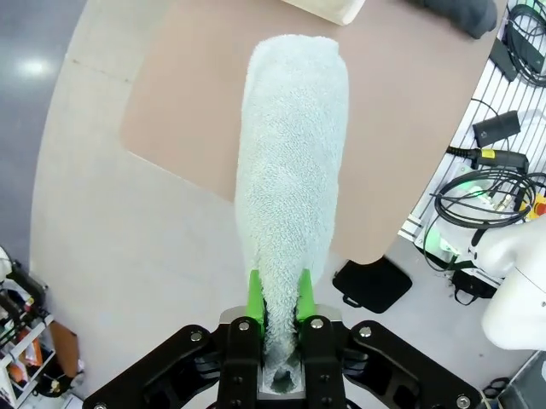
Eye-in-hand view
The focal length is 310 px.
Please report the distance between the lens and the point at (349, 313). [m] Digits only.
1.662

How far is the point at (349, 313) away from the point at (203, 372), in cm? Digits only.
171.6

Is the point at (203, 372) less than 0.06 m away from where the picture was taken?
no

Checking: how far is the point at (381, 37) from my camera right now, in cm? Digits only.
46.7

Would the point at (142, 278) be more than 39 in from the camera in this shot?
yes

